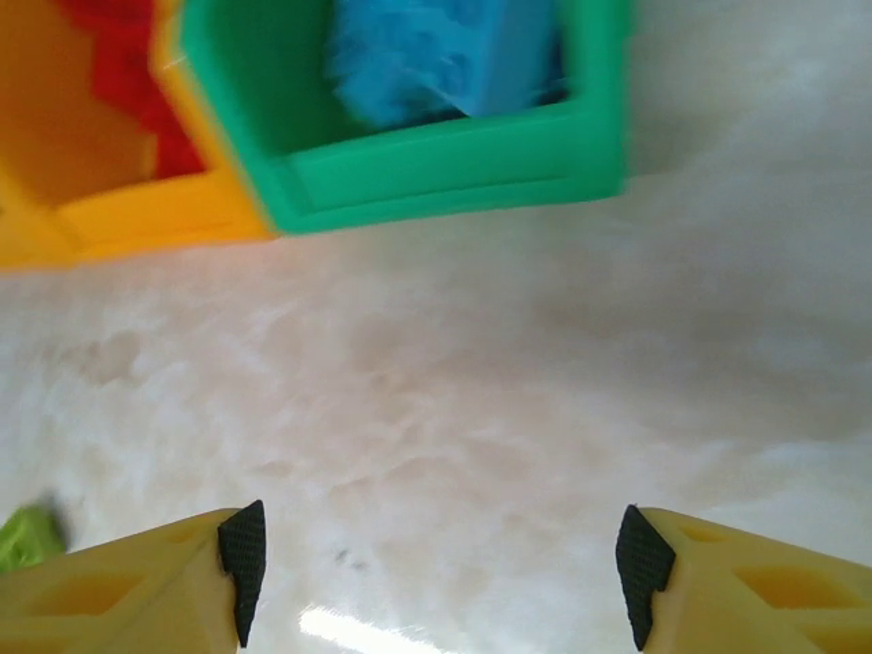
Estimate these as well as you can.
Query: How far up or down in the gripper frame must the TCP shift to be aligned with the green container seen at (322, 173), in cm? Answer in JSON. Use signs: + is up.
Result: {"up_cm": 4.4}
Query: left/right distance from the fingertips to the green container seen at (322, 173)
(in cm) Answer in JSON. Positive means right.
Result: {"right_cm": -3.7}
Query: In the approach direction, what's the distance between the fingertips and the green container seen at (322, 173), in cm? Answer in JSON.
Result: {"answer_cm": 10.9}
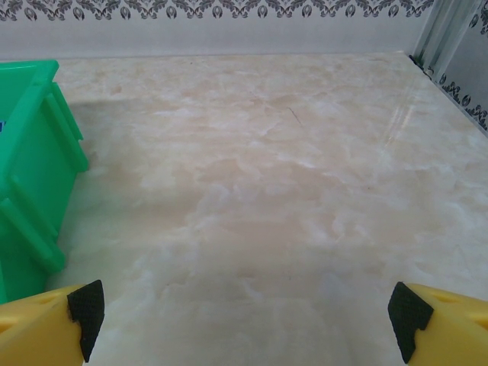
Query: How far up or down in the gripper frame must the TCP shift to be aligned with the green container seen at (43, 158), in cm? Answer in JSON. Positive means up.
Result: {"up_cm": 0.7}
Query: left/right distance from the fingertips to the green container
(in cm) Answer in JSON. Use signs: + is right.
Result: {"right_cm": -12.6}
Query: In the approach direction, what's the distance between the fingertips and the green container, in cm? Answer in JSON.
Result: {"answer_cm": 10.7}
